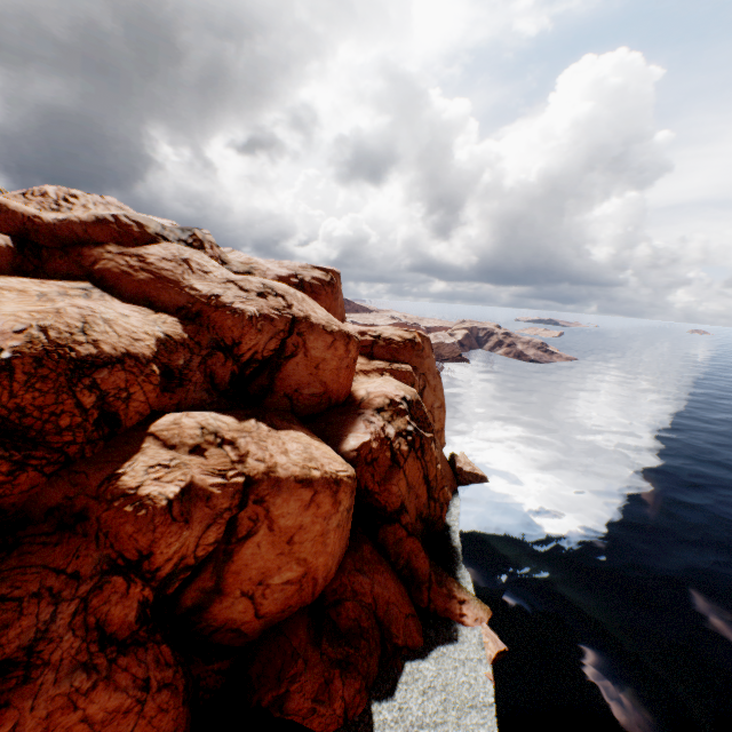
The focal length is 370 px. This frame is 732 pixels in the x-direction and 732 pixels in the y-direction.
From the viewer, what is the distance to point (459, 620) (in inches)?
1168

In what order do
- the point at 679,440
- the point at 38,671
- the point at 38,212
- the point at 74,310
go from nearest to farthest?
1. the point at 38,671
2. the point at 74,310
3. the point at 38,212
4. the point at 679,440

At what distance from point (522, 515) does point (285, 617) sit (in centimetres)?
3222

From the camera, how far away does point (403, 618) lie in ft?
88.6

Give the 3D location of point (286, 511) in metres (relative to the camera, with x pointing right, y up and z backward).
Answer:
(-5.09, -9.34, -23.44)

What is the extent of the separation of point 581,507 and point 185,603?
154 ft

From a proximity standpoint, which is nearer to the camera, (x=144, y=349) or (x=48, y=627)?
(x=48, y=627)

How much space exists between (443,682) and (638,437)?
68065mm

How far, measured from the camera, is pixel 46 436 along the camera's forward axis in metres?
18.3

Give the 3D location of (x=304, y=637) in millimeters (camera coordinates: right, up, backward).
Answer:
(-3890, -17267, -23266)

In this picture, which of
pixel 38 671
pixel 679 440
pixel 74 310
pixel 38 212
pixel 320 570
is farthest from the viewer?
pixel 679 440

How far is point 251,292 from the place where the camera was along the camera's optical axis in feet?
108

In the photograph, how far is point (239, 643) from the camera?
2330 centimetres

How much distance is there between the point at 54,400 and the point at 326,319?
22.7 meters

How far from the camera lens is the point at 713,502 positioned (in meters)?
50.5

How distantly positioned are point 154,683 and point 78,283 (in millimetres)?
25451

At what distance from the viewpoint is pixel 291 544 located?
77.7 ft

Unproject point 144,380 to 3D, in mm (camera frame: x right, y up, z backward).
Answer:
(-13539, -875, -22391)

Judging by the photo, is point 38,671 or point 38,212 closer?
point 38,671

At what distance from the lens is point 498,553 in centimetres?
3859

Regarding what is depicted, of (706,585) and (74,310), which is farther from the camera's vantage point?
(706,585)

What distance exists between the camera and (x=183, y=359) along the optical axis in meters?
26.4

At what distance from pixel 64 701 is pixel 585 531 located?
47426 millimetres
